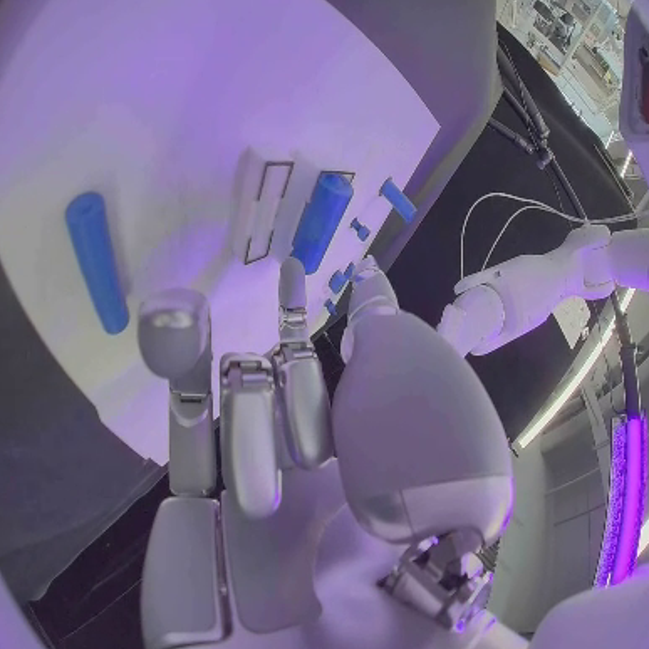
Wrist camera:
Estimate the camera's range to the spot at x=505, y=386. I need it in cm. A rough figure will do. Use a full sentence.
Seen from the camera, the spot at x=505, y=386 lies at a depth of 85 centimetres.
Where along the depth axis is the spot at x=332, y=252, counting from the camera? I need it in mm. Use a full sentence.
From the viewpoint of this photo, the spot at x=332, y=252 is 246 millimetres away.
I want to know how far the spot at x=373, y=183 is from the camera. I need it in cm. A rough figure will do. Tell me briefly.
The spot at x=373, y=183 sits 21 centimetres from the camera.
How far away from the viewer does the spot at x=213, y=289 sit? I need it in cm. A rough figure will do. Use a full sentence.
In this image, the depth of the spot at x=213, y=289 is roughly 13 centimetres.
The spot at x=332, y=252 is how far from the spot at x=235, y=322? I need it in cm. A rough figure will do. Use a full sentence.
The actual distance between the spot at x=235, y=322 and the spot at x=332, y=252 is close to 12 centimetres.
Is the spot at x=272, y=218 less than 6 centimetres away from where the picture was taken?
No.
